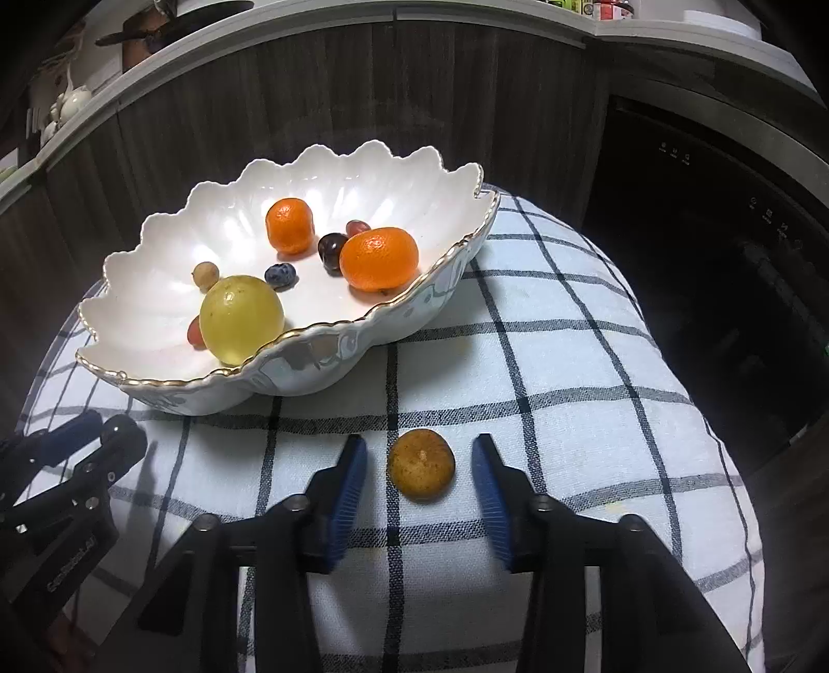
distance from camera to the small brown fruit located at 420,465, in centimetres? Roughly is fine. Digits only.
11
